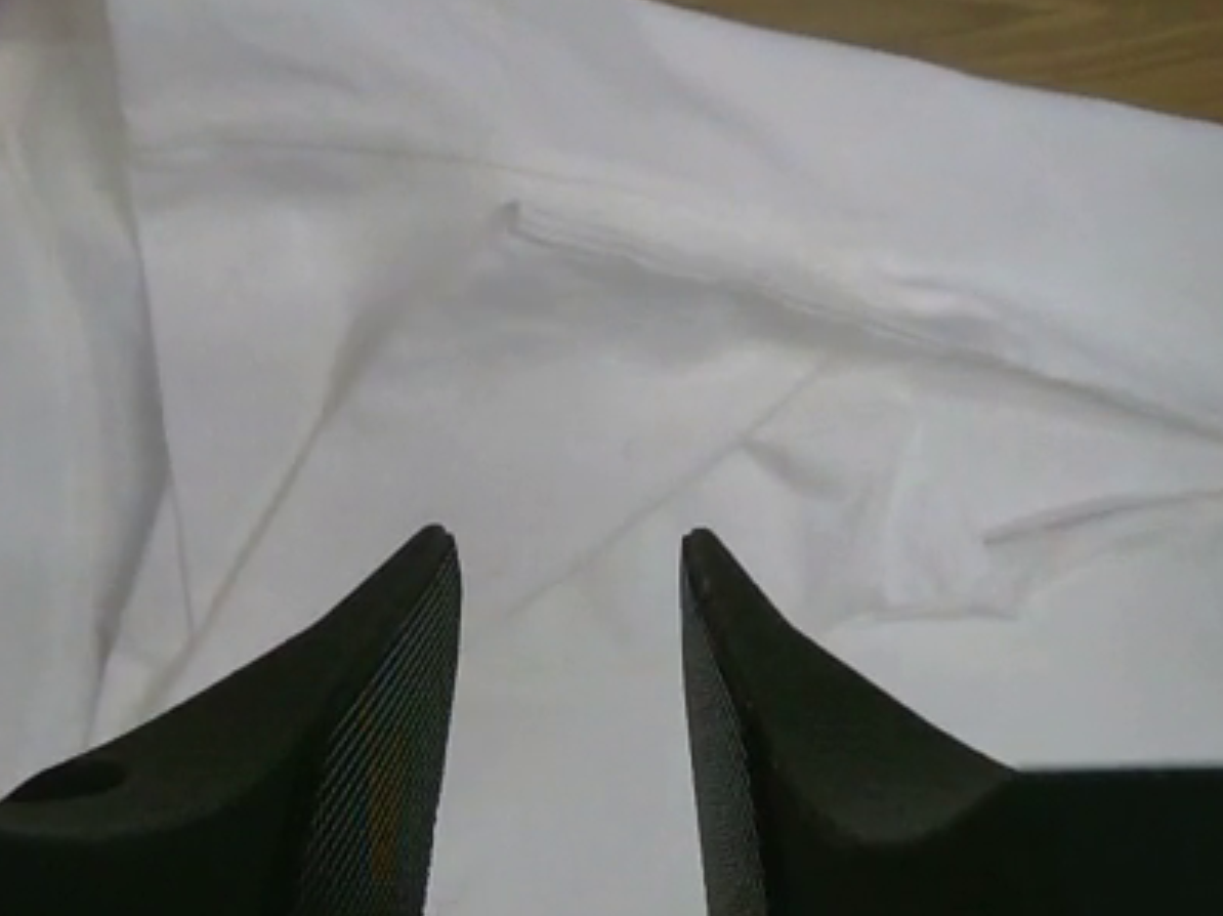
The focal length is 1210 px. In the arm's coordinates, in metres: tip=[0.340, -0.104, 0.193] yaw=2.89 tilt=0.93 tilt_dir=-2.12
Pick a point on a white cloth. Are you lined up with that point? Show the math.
White cloth: at (1147, 434)
Spot straight below the gripper: (345, 471)
Offset right in the image ≈ 0.267 m
Offset up in the image ≈ 0.005 m
Image right, in the arm's axes = (cos(yaw), sin(yaw)) = (cos(2.89), sin(2.89)) = (-0.969, 0.249)
Image up, in the arm's axes = (-sin(yaw), cos(yaw)) = (-0.249, -0.969)
Move = offset right × image right + offset up × image up = 0.267 × (-0.969, 0.249) + 0.005 × (-0.249, -0.969) = (-0.260, 0.062) m
Target = tip + move = (0.340, -0.104) + (-0.260, 0.062) = (0.080, -0.042) m
Length of the move = √((-0.260)² + 0.062²) = 0.267 m
Lined up (within 0.02 m)? 0.267 ≥ 0.02, so no
